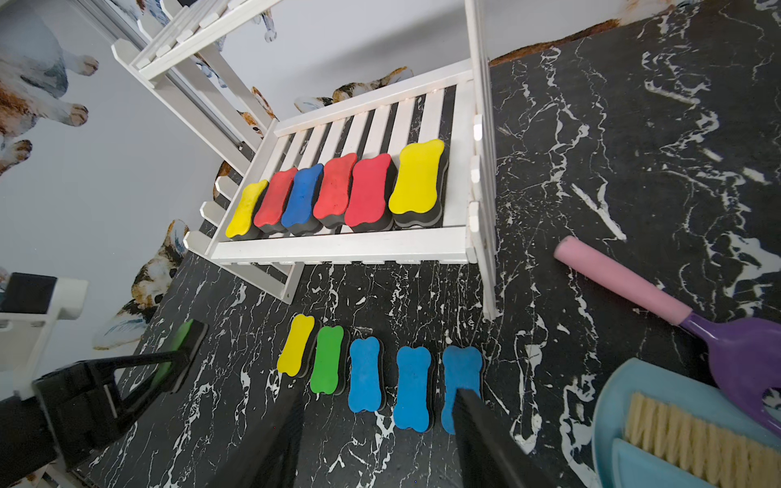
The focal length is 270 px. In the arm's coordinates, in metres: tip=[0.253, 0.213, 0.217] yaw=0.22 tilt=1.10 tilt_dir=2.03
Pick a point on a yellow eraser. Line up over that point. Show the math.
Yellow eraser: at (289, 364)
Where the gripper would land: (480, 430)
Gap right in the picture ≈ -0.219 m
Gap up in the picture ≈ 0.066 m
Picture right, in the arm's axes = (cos(yaw), sin(yaw)) = (cos(0.22), sin(0.22)) = (0.976, 0.218)
Picture up, in the arm's axes = (-sin(yaw), cos(yaw)) = (-0.218, 0.976)
Move = gap right × picture right + gap up × picture up = -0.219 × (0.976, 0.218) + 0.066 × (-0.218, 0.976) = (-0.228, 0.017) m
New position = tip + move = (0.253, 0.213) + (-0.228, 0.017) = (0.025, 0.230) m
Distance to move = √((-0.228)² + 0.017²) = 0.229 m
Lined up before the move (within 0.02 m)? 0.229 ≥ 0.02, so no
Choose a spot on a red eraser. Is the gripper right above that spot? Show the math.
Red eraser: at (334, 190)
Where the gripper would land: (480, 430)
Gap right in the picture ≈ -0.077 m
Gap up in the picture ≈ 0.173 m
Picture right, in the arm's axes = (cos(yaw), sin(yaw)) = (cos(0.22), sin(0.22)) = (0.976, 0.218)
Picture up, in the arm's axes = (-sin(yaw), cos(yaw)) = (-0.218, 0.976)
Move = gap right × picture right + gap up × picture up = -0.077 × (0.976, 0.218) + 0.173 × (-0.218, 0.976) = (-0.113, 0.152) m
New position = tip + move = (0.253, 0.213) + (-0.113, 0.152) = (0.140, 0.365) m
Distance to move = √((-0.113)² + 0.152²) = 0.189 m
Lined up (within 0.02 m)? 0.189 ≥ 0.02, so no
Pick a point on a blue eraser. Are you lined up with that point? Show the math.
Blue eraser: at (413, 360)
Where the gripper would land: (480, 430)
Gap right in the picture ≈ -0.054 m
Gap up in the picture ≈ 0.058 m
Picture right, in the arm's axes = (cos(yaw), sin(yaw)) = (cos(0.22), sin(0.22)) = (0.976, 0.218)
Picture up, in the arm's axes = (-sin(yaw), cos(yaw)) = (-0.218, 0.976)
Move = gap right × picture right + gap up × picture up = -0.054 × (0.976, 0.218) + 0.058 × (-0.218, 0.976) = (-0.065, 0.045) m
New position = tip + move = (0.253, 0.213) + (-0.065, 0.045) = (0.188, 0.258) m
Distance to move = √((-0.065)² + 0.045²) = 0.079 m
Lined up (within 0.02 m)? 0.079 ≥ 0.02, so no
